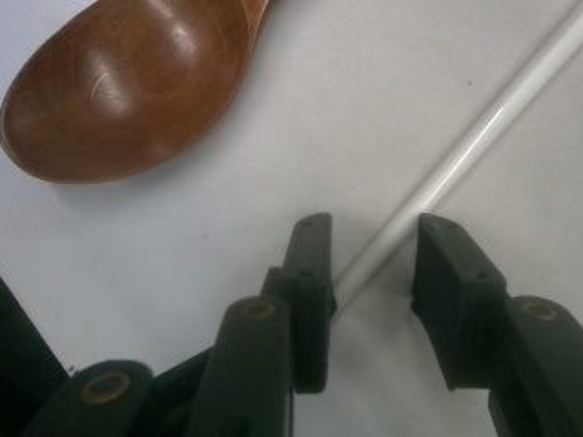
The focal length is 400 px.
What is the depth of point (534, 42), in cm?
10.9
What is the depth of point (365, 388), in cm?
11.3
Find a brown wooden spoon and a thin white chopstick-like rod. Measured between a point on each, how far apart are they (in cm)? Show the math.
Brown wooden spoon: pixel (124, 86), depth: about 9.3 cm
Thin white chopstick-like rod: pixel (423, 204), depth: about 11.1 cm
Difference in the image plane: about 7.9 cm
Depth difference = 11.1 - 9.3 = 1.8 cm
Straight-line distance = sqrt(difference in the image plane^2 + depth difference^2) = sqrt(7.9^2 + 1.8^2) = 8.1 cm
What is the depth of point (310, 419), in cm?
11.4
